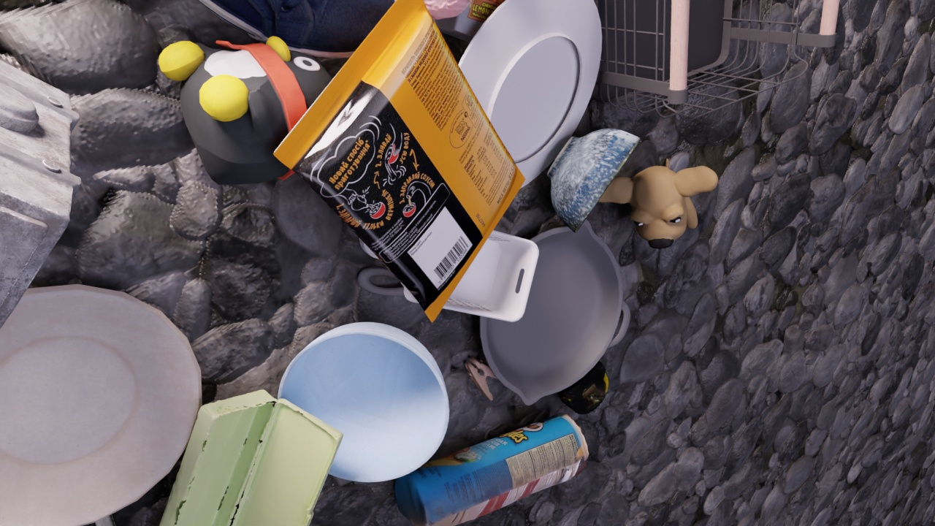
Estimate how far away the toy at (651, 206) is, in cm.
76.4
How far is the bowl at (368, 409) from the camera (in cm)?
61.0
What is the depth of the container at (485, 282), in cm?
63.3
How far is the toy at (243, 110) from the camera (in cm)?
47.6
